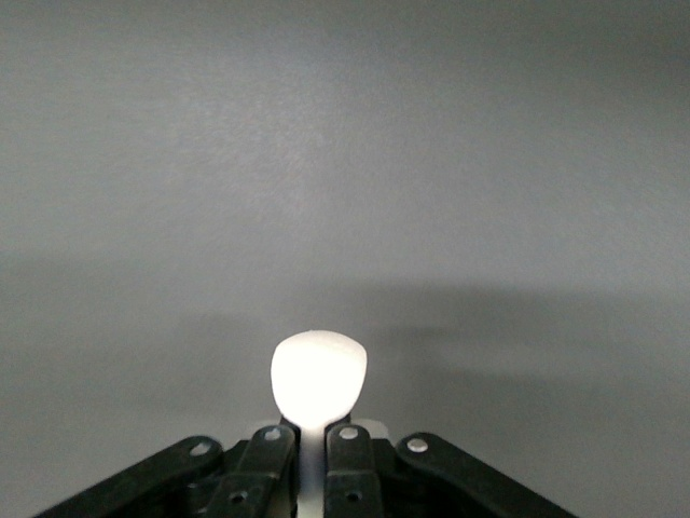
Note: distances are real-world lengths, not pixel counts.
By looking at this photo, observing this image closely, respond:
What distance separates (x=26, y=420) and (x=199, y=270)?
155 mm

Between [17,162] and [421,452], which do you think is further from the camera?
[17,162]

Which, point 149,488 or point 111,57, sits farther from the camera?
point 111,57

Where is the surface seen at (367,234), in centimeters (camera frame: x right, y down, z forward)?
(1.1, -1.7, 24.9)

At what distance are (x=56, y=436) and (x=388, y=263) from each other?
244 mm

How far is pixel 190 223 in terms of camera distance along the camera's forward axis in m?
0.254

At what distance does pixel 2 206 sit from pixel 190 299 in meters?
0.131

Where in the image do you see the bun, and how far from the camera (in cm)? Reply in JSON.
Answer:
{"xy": [318, 373], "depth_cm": 14.6}

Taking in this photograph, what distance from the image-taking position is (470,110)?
0.785 ft

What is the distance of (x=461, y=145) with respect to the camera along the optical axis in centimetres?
24.1

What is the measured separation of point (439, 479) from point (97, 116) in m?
0.269

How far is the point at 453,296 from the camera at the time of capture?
0.820 ft

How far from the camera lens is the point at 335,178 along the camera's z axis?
0.247 m

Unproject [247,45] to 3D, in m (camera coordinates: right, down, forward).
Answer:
(-0.059, -0.127, 0.242)

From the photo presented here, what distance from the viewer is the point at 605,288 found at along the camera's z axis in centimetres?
24.5

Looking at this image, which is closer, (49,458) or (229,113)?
(229,113)

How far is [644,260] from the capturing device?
0.243 meters

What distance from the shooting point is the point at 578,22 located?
23.2cm
